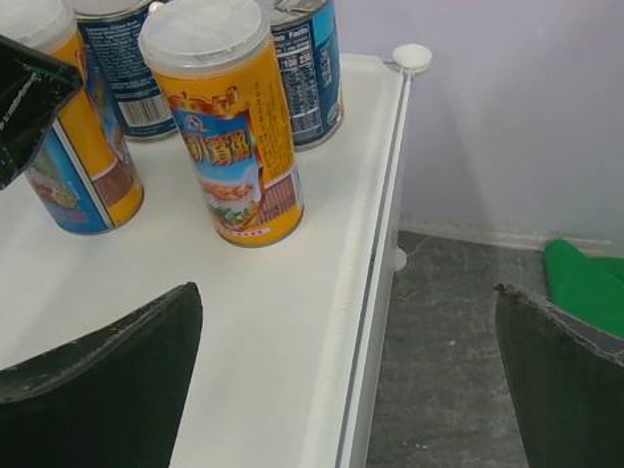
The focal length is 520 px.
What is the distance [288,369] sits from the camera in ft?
0.95

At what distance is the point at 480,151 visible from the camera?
59.9cm

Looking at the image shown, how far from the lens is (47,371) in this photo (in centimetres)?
9.0

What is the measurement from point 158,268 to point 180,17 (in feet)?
0.52

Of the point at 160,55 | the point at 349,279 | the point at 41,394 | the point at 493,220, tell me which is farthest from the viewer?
the point at 493,220

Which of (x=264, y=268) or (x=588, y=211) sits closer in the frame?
(x=264, y=268)

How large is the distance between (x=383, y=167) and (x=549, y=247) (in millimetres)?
401

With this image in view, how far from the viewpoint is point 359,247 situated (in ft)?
1.10

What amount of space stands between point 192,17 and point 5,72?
8.8 cm

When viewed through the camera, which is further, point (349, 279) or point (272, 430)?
point (349, 279)

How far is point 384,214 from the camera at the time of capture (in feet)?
1.17

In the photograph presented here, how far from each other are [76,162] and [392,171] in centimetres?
20.9

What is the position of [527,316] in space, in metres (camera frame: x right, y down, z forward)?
(0.050, 0.019, 0.117)

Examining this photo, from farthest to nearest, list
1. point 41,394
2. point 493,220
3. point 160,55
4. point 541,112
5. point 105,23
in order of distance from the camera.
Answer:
point 493,220 → point 541,112 → point 105,23 → point 160,55 → point 41,394

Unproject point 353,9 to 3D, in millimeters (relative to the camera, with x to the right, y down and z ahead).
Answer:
(41, -221, 510)

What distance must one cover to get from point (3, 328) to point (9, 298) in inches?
0.84

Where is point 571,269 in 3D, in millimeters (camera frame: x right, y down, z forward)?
(333, 46, 636)

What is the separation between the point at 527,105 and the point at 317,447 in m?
0.43

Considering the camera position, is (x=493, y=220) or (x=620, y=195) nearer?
(x=620, y=195)

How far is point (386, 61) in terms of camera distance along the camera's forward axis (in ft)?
1.50

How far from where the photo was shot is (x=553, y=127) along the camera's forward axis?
551mm

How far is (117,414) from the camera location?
10.3 cm

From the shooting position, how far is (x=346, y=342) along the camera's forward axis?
29.3cm
